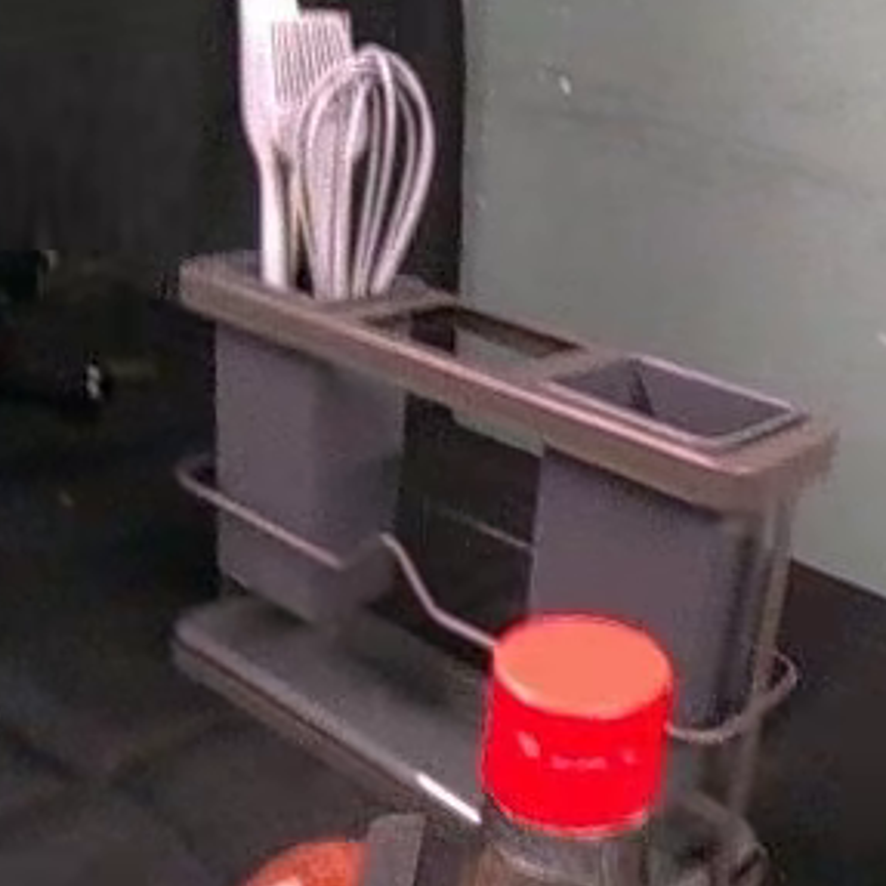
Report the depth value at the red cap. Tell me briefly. Looks like 19.3 cm.
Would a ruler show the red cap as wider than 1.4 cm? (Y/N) Y
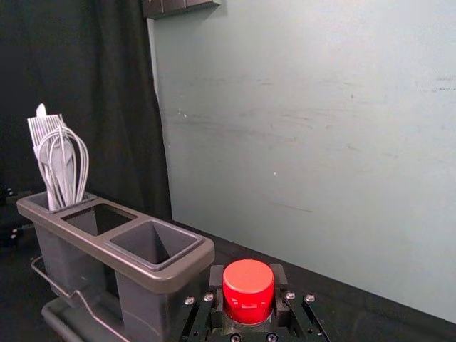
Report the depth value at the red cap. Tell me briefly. Looks like 14.2 cm.
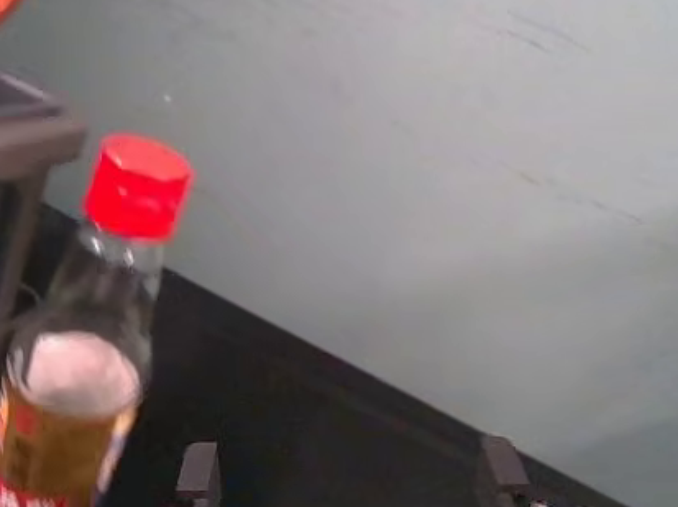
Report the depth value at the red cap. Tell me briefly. Looks like 19.1 cm.
